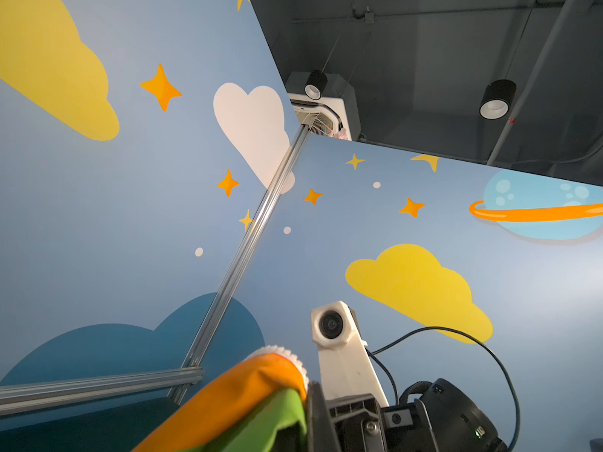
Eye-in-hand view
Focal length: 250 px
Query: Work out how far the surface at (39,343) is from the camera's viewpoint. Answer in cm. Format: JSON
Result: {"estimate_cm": 41.3}
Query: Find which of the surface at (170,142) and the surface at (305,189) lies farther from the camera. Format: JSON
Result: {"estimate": "surface at (305,189)"}
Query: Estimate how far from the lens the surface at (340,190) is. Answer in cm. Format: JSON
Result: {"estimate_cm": 75.2}
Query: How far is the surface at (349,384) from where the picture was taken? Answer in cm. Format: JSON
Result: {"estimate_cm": 18.7}
